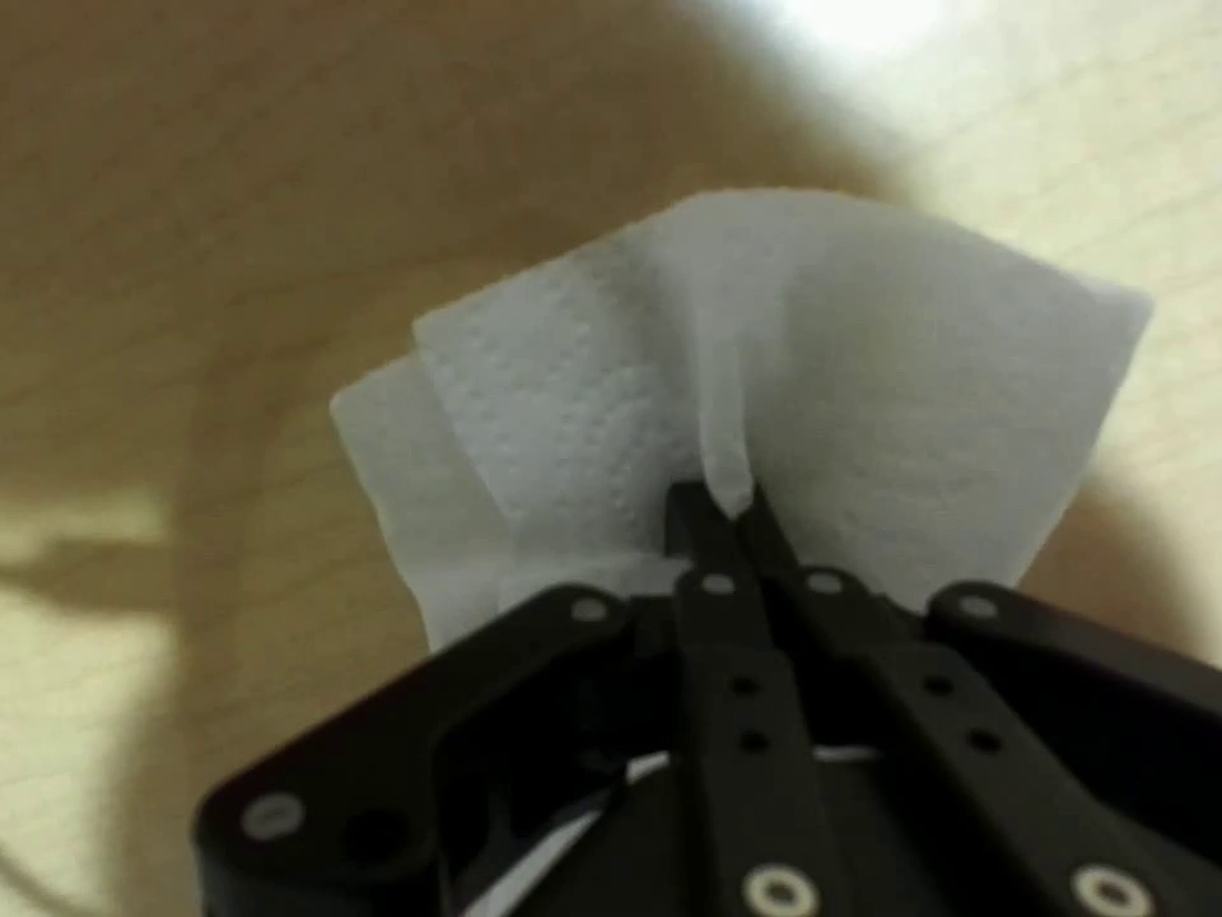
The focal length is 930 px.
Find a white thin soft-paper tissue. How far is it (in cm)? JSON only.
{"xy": [796, 341], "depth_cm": 16.8}
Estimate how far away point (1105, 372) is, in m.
0.164
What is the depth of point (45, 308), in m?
0.170
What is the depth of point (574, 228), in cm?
16.2
